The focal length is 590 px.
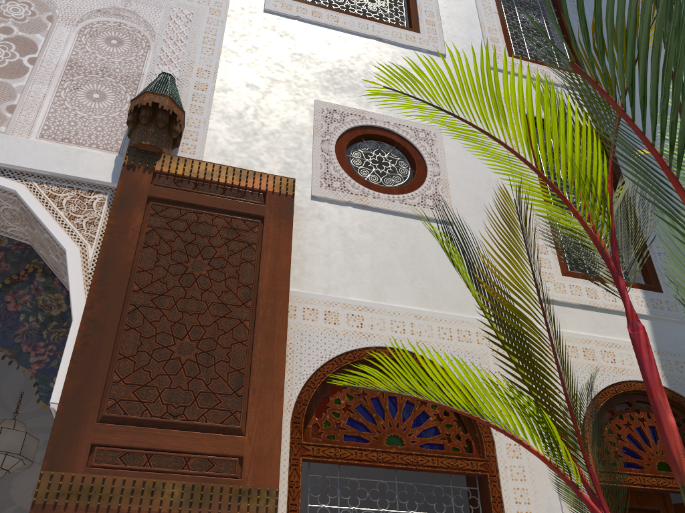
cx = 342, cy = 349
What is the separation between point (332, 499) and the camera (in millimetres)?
4006

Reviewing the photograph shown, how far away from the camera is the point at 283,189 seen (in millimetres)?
2054

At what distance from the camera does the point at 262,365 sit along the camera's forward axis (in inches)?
66.4

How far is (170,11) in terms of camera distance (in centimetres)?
249

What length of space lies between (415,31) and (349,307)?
1.78 metres

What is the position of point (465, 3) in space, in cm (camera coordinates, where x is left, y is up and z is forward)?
(-67, 188, 319)

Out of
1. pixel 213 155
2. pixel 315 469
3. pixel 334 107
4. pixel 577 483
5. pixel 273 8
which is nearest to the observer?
pixel 577 483

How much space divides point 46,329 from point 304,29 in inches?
70.0

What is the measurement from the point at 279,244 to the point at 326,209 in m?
0.32

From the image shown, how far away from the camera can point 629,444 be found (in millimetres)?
1992

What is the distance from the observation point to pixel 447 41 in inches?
116

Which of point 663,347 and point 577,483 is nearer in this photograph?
point 577,483

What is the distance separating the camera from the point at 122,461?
4.80 ft

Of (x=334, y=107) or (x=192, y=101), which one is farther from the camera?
(x=334, y=107)

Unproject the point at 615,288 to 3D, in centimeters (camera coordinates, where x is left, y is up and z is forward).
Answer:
(-109, 24, 233)

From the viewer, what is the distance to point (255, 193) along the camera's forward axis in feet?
6.61

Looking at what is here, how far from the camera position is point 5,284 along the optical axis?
1.99 m

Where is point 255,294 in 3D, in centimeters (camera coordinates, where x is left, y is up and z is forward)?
(27, 17, 181)

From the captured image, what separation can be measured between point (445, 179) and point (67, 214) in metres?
1.43

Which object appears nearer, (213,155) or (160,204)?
(160,204)

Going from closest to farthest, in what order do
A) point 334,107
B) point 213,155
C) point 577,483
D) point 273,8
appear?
point 577,483 < point 213,155 < point 334,107 < point 273,8

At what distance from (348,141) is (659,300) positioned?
141 cm

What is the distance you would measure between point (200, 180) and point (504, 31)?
6.94 ft
